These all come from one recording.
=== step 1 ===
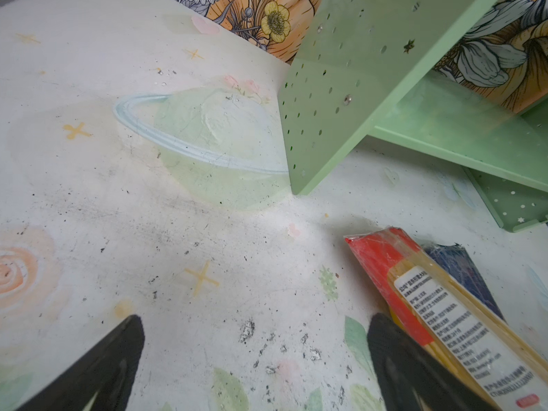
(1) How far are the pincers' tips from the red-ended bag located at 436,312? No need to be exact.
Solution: approx. 19 cm
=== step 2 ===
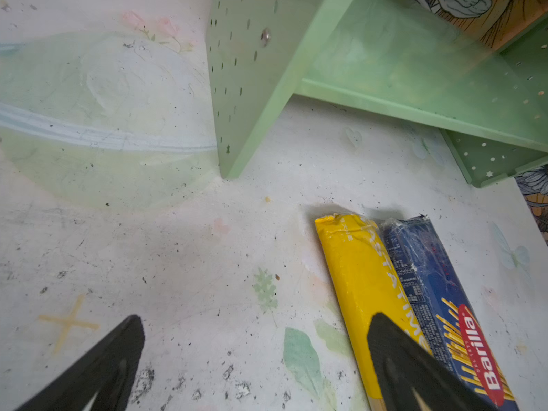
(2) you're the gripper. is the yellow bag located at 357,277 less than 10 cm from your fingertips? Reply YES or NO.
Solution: NO
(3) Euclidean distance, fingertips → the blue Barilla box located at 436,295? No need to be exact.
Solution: approx. 24 cm
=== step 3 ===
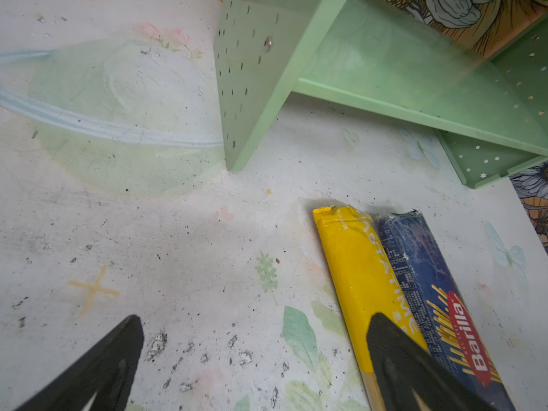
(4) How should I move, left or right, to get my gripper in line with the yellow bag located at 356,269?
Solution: right
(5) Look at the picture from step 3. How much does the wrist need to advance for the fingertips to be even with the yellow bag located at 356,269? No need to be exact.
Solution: approx. 12 cm
